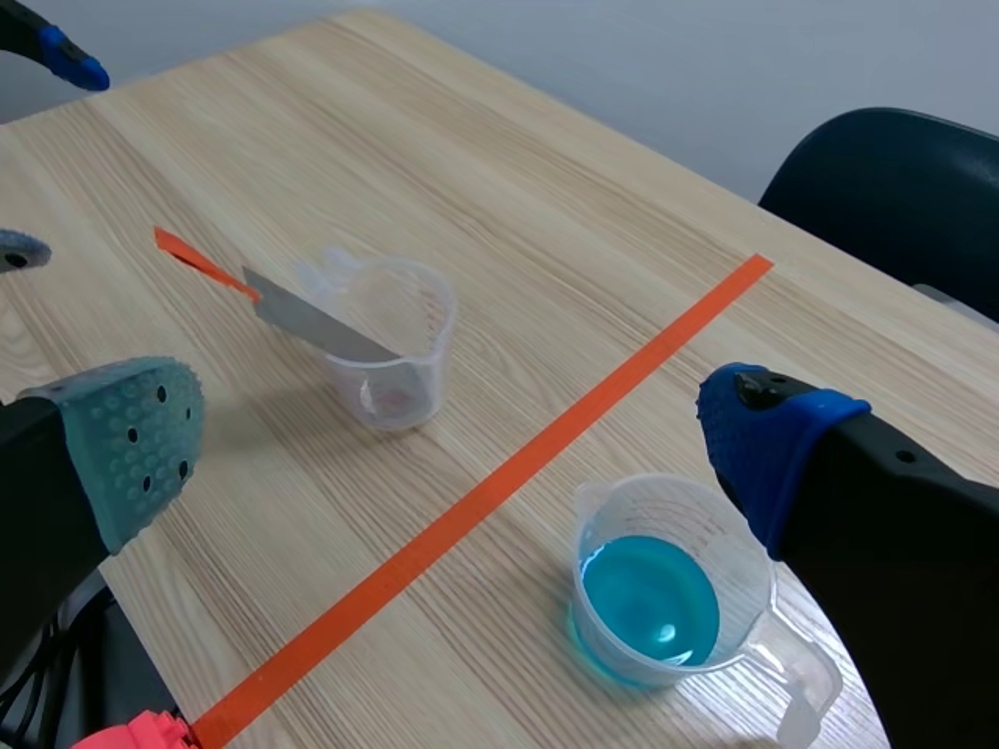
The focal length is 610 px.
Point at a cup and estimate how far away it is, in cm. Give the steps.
Pixel: (394, 300)
Opposite edges: (370, 261), (417, 423)
Apparent size = sqrt((417 - 370)^2 + (423 - 261)^2) = 169 px
True size: about 11.2 cm
Depth = focal length * true size / apparent size = 610 * 11.2 / 169 = 40.4 cm
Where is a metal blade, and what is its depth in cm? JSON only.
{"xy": [278, 308], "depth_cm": 35.8}
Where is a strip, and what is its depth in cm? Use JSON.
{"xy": [345, 617], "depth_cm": 34.4}
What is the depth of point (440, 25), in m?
0.861
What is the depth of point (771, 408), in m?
0.092
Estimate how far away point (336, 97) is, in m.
0.686
